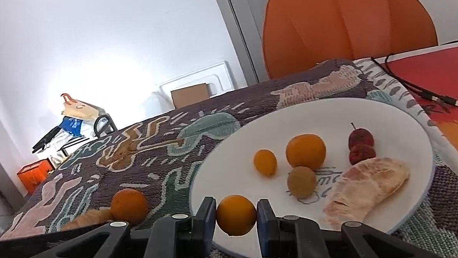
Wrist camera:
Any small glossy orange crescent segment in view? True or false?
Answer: false
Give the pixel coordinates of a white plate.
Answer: 230,158
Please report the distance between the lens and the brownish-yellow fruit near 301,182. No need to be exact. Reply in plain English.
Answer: The brownish-yellow fruit near 301,182 lies at roughly 0.23 metres from the camera.
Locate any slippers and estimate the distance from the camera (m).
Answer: This photo doesn't show any slippers.
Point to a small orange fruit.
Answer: 236,214
